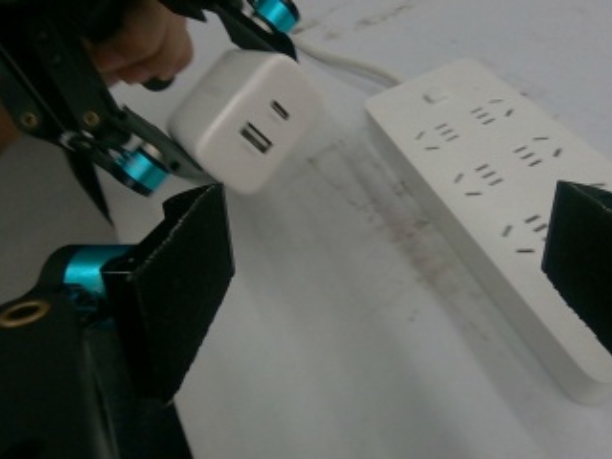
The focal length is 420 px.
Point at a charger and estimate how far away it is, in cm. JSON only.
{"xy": [241, 119], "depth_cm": 13.6}
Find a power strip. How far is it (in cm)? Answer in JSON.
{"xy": [484, 173], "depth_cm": 22.5}
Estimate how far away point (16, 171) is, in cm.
165.5
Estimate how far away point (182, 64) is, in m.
0.23
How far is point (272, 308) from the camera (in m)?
0.23
